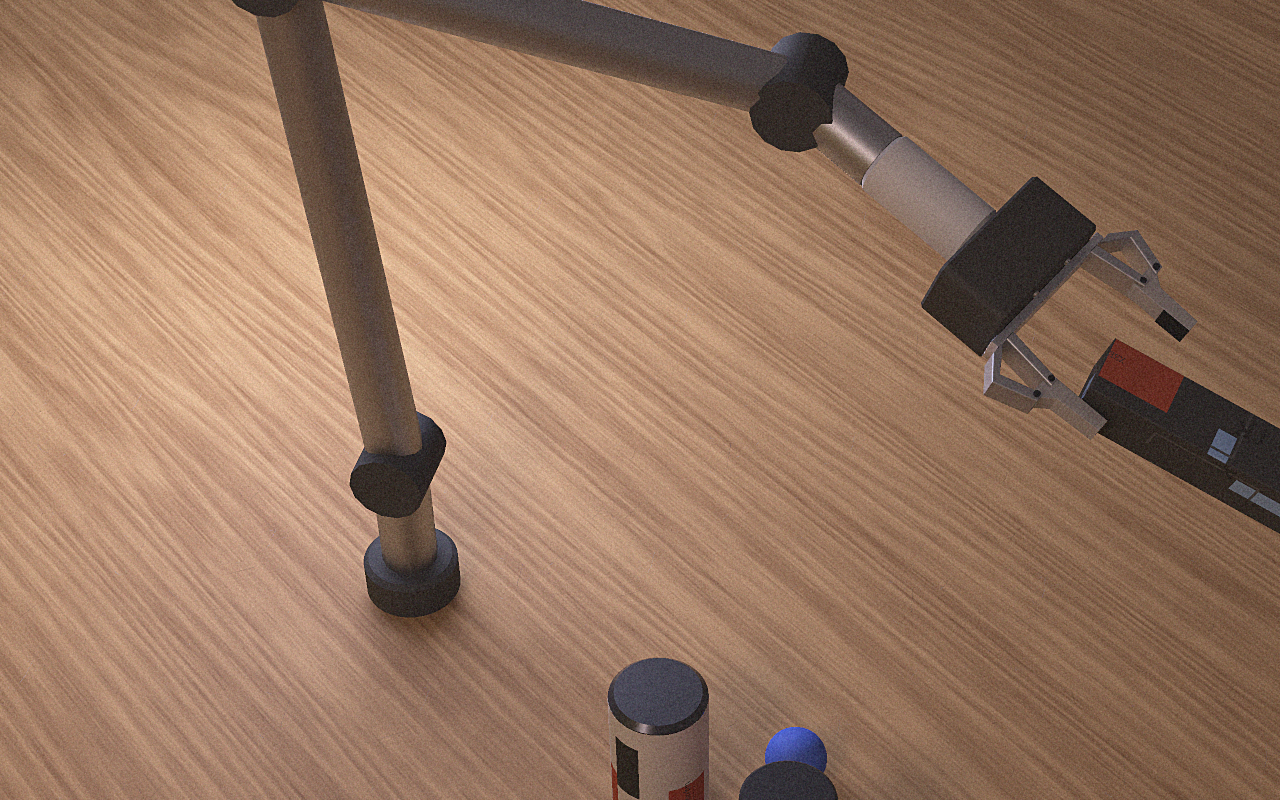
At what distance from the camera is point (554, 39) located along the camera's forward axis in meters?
1.378

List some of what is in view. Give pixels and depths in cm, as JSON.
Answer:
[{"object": "can", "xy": [659, 732], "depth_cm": 143.3}]

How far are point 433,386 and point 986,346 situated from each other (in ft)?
2.015

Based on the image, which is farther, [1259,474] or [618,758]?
[618,758]

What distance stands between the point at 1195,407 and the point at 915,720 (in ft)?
1.140

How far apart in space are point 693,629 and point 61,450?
55.1 cm

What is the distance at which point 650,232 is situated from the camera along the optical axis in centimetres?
202.0

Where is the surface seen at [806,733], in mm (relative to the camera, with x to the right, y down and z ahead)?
(114, 228, 1530)

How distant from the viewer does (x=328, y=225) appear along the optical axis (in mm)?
1450

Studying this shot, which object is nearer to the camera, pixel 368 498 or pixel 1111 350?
pixel 1111 350

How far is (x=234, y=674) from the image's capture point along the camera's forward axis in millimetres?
1636

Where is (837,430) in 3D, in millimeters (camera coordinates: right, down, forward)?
(161, 25, 1818)

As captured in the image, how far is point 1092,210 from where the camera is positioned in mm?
2030

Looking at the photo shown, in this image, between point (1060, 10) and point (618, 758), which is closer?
point (618, 758)

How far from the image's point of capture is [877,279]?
6.439 feet

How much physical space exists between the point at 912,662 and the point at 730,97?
460 mm

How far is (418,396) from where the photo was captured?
1860 millimetres

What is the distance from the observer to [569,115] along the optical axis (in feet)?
7.090
